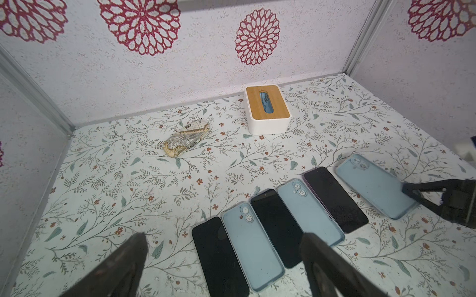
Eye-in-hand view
Query: How wide is the pale blue phone case at (379, 187), so I know how far to open the claw? Give it in cm.
Result: I'd say 8.4 cm.
Query: Work out how far the black-screened phone at (283, 230) is from the camera's viewpoint. Give it in cm.
Result: Close to 35.9 cm.
Query: What's the black-screened phone at (283, 230)'s width? Give it in cm.
Result: 7.0 cm, roughly.
Query: Estimate the real-world distance between the bare black handset at (331, 194) and the black-screened phone at (283, 230). Give it in cm.
Result: Roughly 15.3 cm.
